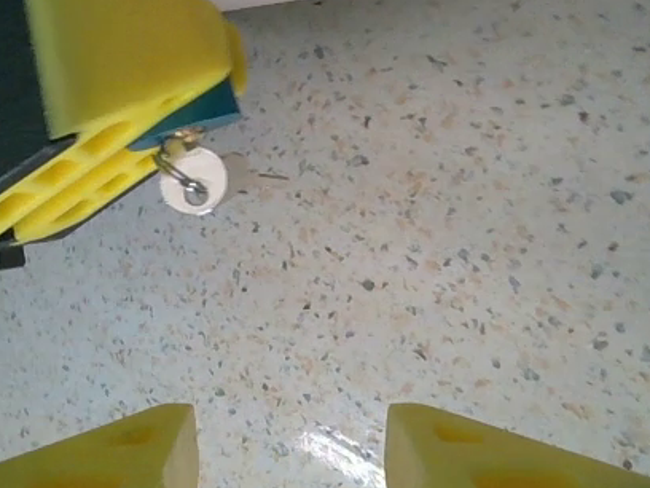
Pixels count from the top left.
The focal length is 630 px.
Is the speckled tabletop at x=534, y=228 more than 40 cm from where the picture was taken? no
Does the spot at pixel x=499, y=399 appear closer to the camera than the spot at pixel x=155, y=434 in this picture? no
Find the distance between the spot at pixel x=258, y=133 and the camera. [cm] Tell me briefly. 20.8 cm, roughly.
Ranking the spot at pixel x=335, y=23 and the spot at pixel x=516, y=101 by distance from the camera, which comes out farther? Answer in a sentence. The spot at pixel x=335, y=23 lies farther out.
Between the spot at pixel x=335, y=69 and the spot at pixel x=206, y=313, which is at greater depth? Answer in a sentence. The farther one is the spot at pixel x=206, y=313.
